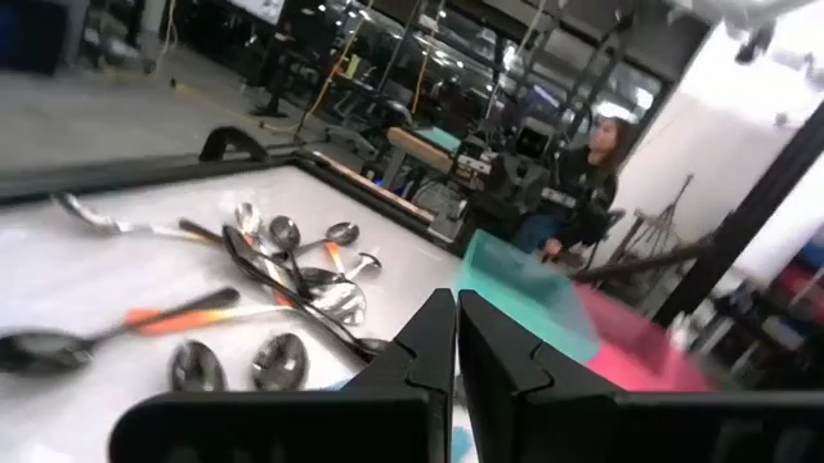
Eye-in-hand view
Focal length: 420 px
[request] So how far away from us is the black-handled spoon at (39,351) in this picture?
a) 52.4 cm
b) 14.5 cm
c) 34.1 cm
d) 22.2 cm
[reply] d
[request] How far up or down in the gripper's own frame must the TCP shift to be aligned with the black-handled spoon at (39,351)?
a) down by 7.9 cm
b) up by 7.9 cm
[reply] a
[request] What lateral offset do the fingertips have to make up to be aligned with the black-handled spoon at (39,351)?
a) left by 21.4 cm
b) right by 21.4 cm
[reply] a
